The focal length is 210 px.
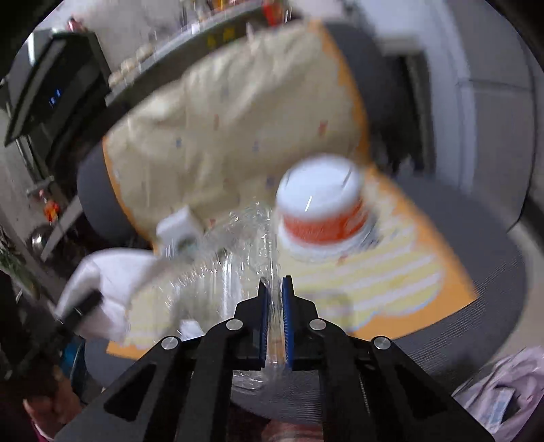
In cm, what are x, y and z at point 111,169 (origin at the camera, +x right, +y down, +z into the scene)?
(-41.9, -16.0, 40.3)

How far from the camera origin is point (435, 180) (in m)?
0.28

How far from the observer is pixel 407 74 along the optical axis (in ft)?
1.14

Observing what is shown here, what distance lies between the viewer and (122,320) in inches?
6.61

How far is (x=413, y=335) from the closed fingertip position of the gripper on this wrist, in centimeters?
14.3

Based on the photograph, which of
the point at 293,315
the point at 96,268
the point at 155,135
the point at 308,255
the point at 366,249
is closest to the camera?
the point at 293,315

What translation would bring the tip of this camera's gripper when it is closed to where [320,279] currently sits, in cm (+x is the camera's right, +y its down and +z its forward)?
(5.5, 2.1, 11.7)

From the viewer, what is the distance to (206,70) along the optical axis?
305 mm

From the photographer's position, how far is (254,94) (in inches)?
12.50

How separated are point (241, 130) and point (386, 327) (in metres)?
0.37

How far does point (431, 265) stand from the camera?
0.611ft

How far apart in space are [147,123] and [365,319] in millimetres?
526

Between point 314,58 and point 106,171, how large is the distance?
0.55 m

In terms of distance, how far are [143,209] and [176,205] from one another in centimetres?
10.1

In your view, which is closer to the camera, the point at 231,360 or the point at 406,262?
the point at 231,360

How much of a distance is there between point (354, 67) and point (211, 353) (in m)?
0.44

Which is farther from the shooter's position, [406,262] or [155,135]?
[155,135]

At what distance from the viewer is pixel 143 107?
0.35 m

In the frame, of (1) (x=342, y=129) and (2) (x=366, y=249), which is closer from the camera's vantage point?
(2) (x=366, y=249)

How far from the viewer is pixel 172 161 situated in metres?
0.39

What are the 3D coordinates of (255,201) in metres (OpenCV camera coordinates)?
(-0.039, -0.063, 0.436)

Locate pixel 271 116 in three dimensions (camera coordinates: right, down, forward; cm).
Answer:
(-0.4, -20.7, 33.5)

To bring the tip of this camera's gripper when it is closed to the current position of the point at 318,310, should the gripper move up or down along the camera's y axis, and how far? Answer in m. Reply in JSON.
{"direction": "down", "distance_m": 0.049}

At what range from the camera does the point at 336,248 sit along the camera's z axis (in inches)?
10.28

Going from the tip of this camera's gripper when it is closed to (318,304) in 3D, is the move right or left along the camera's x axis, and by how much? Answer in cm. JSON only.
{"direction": "right", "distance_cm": 4.8}

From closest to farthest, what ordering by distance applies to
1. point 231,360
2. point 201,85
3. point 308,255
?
point 231,360 < point 308,255 < point 201,85

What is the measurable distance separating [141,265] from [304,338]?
0.18 metres
